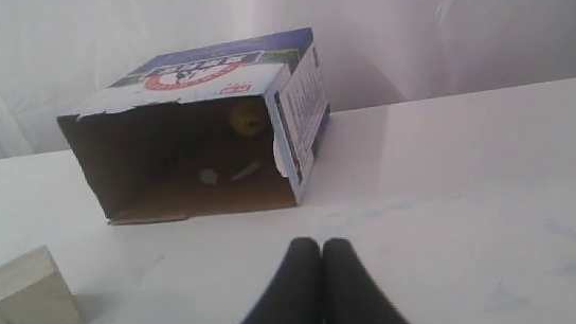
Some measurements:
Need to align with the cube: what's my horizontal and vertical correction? 23.5 cm left, 21.6 cm down
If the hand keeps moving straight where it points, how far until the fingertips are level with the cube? 26.2 cm
